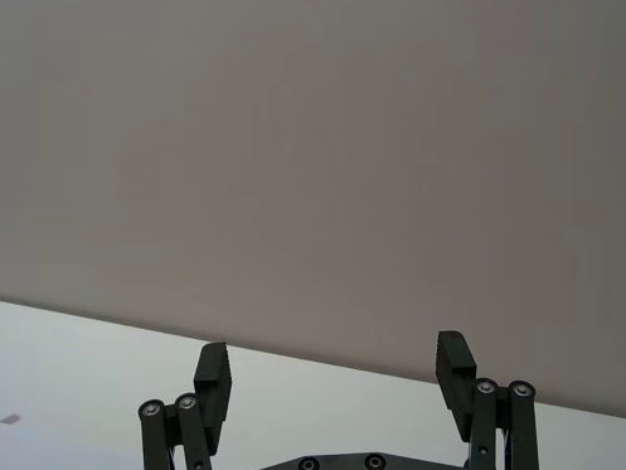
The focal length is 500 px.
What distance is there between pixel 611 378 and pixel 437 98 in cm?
26.9

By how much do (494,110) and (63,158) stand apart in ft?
1.188

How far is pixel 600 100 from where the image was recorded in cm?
31.4

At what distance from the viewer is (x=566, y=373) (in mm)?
405

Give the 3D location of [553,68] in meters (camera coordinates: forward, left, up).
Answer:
(0.313, -0.156, 0.108)

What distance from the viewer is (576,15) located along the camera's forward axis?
29.7 cm

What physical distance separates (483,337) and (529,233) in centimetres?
10.0

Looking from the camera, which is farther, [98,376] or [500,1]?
[98,376]

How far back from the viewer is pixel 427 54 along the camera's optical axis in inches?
12.96

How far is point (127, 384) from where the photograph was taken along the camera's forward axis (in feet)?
1.344

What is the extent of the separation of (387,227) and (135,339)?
255mm

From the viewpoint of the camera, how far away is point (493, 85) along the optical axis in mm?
327

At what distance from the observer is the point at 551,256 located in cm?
36.5

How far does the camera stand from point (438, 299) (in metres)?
0.404

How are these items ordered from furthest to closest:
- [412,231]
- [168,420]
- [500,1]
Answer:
[412,231]
[500,1]
[168,420]

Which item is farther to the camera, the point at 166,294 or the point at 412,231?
the point at 166,294

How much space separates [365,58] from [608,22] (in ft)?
0.500

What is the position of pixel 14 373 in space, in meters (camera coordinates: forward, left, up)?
(0.414, 0.247, -0.115)

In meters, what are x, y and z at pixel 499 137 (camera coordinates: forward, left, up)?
(0.340, -0.130, 0.068)

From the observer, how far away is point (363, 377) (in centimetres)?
43.2

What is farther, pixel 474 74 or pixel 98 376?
pixel 98 376

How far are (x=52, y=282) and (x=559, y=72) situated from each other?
19.23 inches

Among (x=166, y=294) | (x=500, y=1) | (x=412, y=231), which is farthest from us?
(x=166, y=294)
